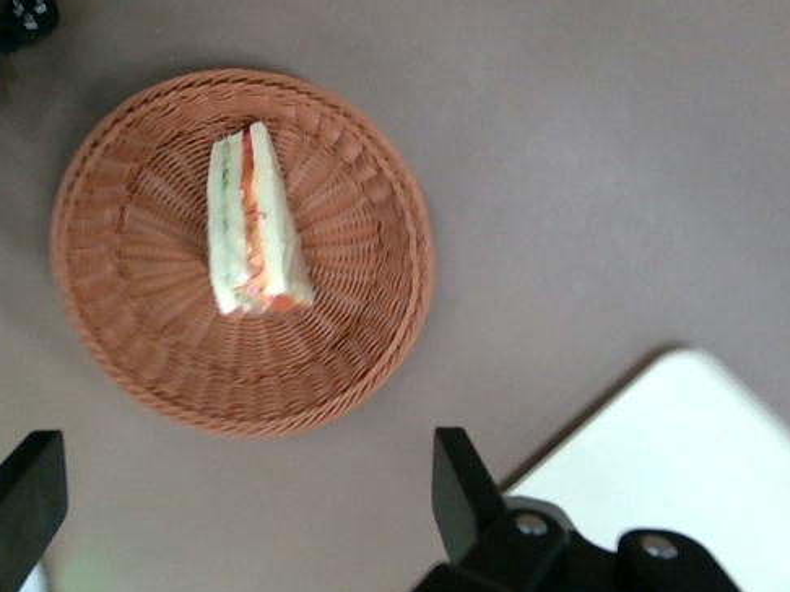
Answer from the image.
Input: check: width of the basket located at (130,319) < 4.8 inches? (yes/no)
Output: No
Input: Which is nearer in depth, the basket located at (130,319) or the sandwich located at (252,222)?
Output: The sandwich
